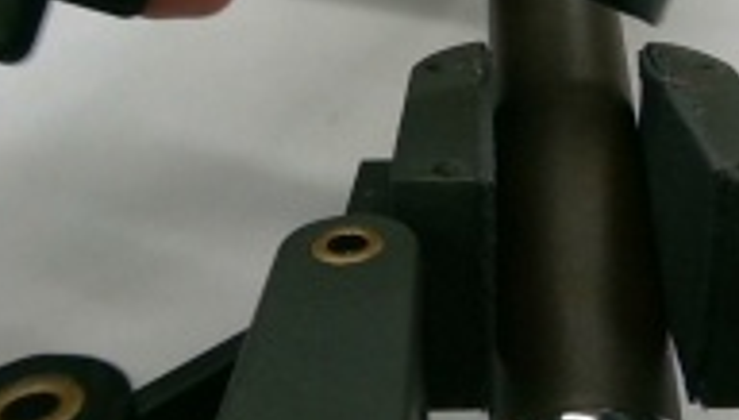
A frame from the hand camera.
### Find the depth of the spot at (344, 17). Roughly is fine.
27 cm

### What's farther from the viewpoint: the spot at (540, 121) or the spot at (229, 267)?
the spot at (229, 267)

### Is the dark brown comb at (567, 194) further away from the camera than the spot at (1, 194)? Reply YES or NO.
NO

### Camera-to-spot at (509, 329) range? Roughly is fine.
8 cm

### Depth of the spot at (413, 252) from the viewer? Roughly is fine.
7 cm

